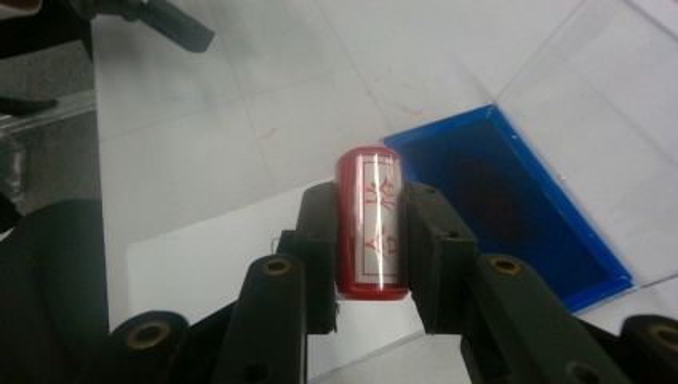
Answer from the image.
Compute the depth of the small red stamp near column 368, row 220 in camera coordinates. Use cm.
Roughly 8.9 centimeters.
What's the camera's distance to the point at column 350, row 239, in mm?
I'd estimate 88 millimeters.
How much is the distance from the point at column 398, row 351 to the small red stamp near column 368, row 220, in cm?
11.9 centimeters or so.
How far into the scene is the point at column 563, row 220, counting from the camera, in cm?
I'd estimate 19.5 centimeters.
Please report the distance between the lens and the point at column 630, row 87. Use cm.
The camera is 26.4 centimeters from the point at column 630, row 87.
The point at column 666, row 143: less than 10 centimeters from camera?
no
